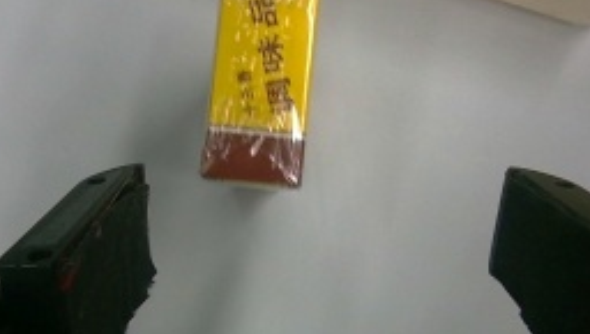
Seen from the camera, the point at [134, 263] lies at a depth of 9 centimetres.
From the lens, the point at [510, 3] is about 25 centimetres away.
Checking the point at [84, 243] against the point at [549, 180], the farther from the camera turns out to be the point at [549, 180].
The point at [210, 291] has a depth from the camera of 23 centimetres.
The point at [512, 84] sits 24 centimetres from the camera.
